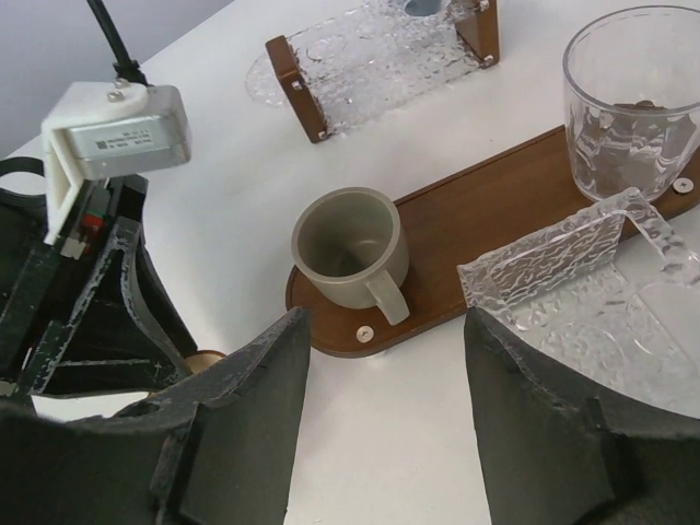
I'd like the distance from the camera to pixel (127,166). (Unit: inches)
7.9 in
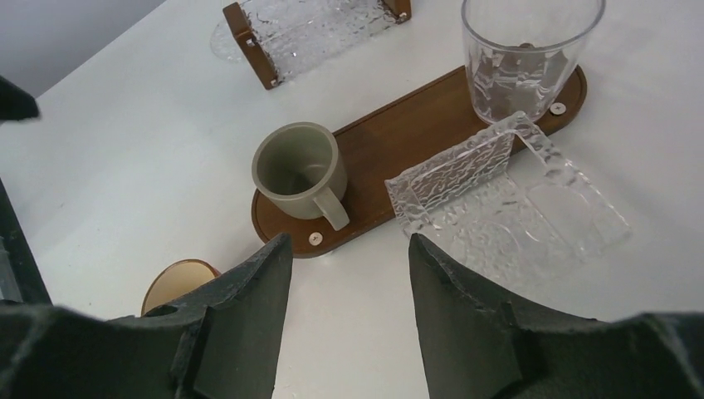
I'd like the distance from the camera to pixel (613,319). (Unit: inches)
9.3 in
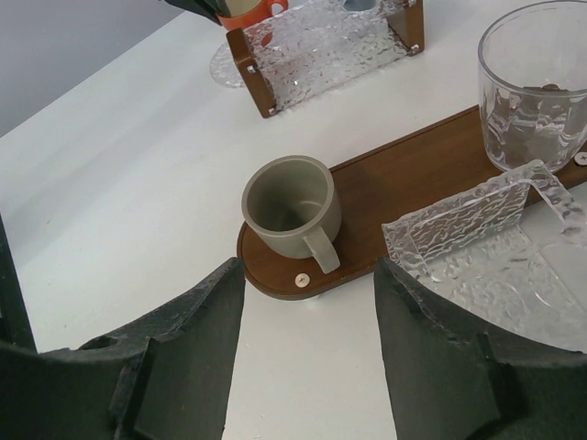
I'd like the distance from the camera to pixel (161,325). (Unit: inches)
3.4 in
